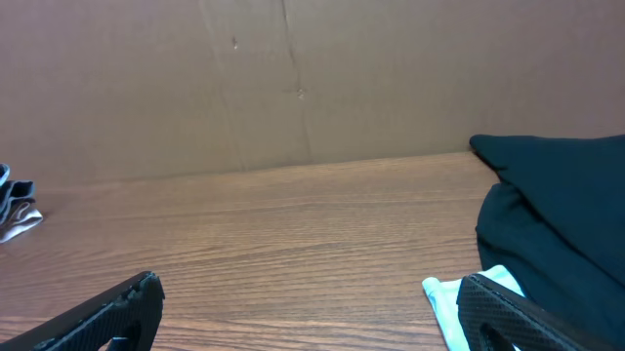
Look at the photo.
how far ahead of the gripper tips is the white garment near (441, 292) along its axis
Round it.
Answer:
16 cm
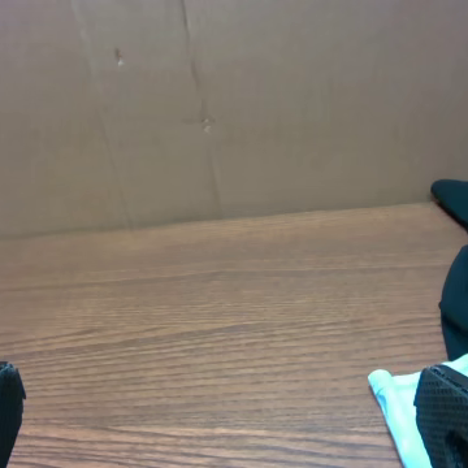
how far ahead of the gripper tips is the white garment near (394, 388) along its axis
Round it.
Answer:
16 cm
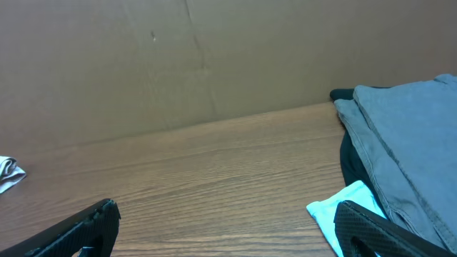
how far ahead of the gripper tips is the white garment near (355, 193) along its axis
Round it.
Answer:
17 cm
